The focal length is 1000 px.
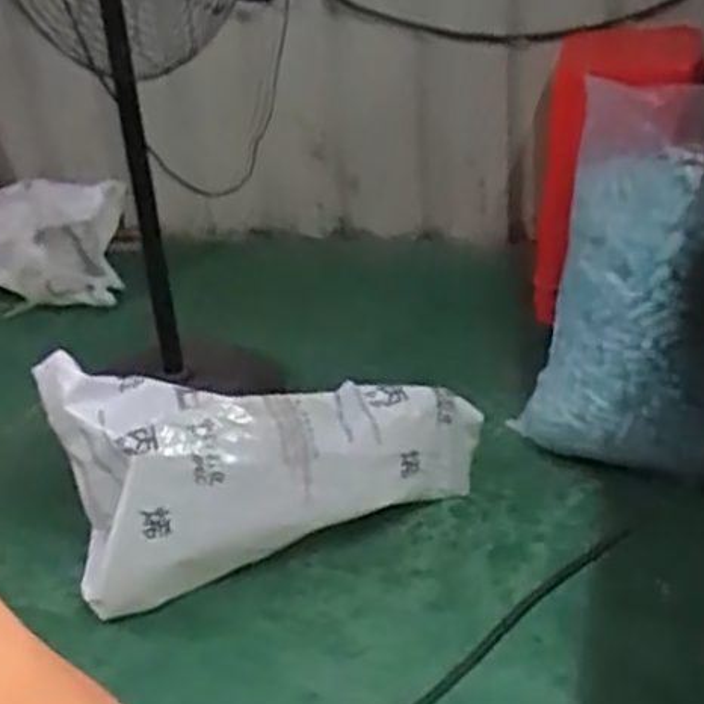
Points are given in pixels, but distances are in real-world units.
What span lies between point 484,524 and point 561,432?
218 mm

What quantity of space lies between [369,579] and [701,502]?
20.34 inches

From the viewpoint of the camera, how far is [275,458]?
1.527m

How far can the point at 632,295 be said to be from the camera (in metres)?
1.537

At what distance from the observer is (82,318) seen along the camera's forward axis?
108.36 inches

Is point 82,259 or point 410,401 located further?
point 82,259

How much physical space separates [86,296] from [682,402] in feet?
5.785

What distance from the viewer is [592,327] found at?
1645 mm

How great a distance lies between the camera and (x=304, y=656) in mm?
1395

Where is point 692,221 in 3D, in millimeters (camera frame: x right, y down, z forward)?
(496, -190, 1486)

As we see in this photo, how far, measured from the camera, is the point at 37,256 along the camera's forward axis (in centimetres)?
275.7

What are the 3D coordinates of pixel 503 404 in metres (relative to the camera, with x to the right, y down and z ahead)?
(0.314, 0.109, 2.092)

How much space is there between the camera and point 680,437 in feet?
5.002

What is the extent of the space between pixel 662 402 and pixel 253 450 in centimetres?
62.8

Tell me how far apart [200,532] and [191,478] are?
81 mm

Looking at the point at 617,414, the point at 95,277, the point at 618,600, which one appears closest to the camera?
the point at 618,600

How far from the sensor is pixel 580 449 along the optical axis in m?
1.700

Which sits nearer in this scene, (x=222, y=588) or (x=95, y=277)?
(x=222, y=588)

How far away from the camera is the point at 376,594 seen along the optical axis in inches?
61.65

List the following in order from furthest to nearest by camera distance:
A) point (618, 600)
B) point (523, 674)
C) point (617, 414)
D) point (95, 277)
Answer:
point (95, 277) → point (617, 414) → point (618, 600) → point (523, 674)

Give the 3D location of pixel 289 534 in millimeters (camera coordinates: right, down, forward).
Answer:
(-93, 269, 1471)

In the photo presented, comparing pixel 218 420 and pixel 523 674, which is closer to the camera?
pixel 523 674

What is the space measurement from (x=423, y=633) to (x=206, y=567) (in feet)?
1.121
